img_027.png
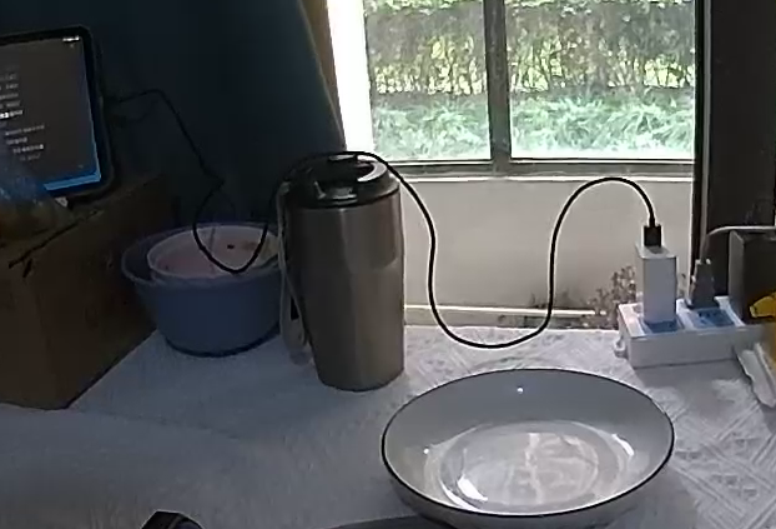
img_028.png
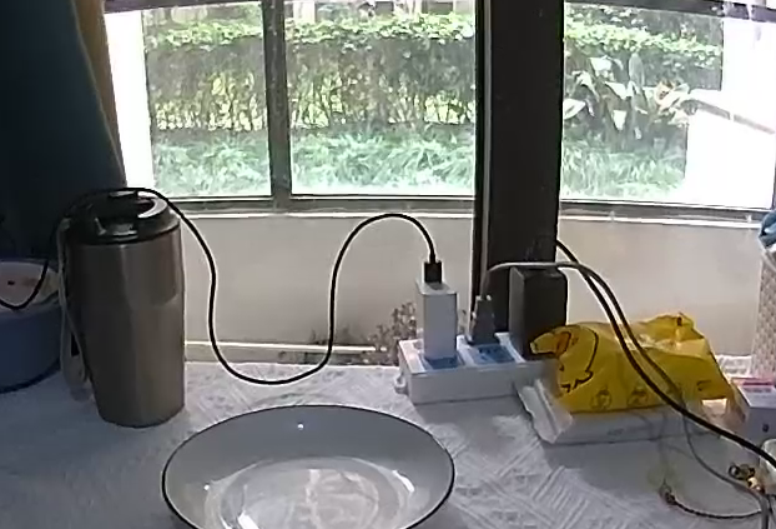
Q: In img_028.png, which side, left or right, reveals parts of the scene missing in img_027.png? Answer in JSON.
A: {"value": "right"}
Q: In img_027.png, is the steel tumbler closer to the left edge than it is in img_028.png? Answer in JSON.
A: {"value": "no"}
